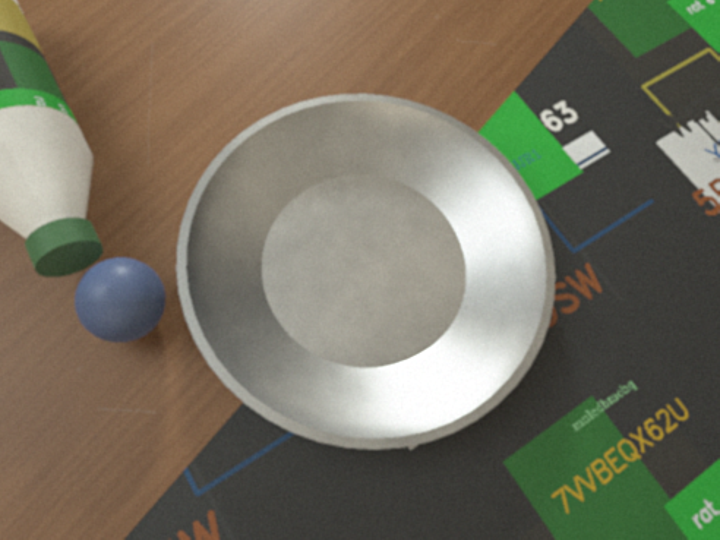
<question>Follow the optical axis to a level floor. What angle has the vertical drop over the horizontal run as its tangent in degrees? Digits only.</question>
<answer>69</answer>
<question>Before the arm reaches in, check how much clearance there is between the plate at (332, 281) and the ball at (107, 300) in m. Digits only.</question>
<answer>0.007</answer>
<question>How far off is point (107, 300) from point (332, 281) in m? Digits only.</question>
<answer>0.109</answer>
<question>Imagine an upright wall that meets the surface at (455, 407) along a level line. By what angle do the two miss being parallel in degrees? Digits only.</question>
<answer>52</answer>
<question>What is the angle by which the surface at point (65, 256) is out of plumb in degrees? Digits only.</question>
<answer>0</answer>
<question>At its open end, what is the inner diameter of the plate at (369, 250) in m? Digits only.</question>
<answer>0.178</answer>
